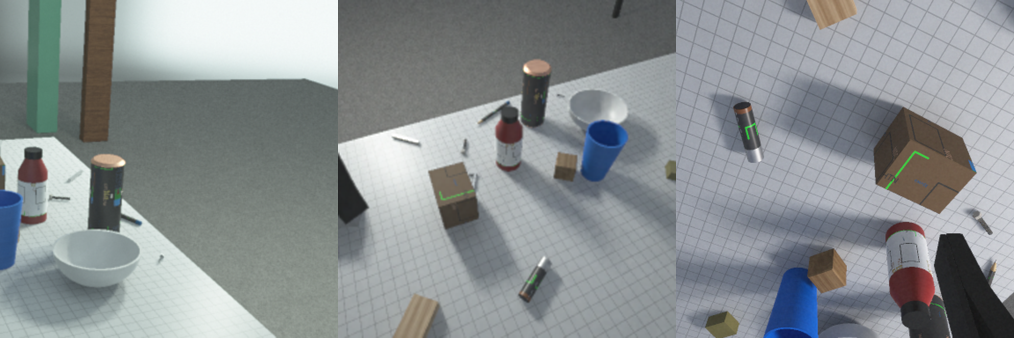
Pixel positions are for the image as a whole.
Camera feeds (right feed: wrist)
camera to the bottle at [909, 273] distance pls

45.4 cm

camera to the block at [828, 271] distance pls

52.3 cm

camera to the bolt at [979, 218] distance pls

50.3 cm

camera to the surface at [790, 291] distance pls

53.5 cm

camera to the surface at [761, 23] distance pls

38.8 cm

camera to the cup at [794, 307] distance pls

51.1 cm

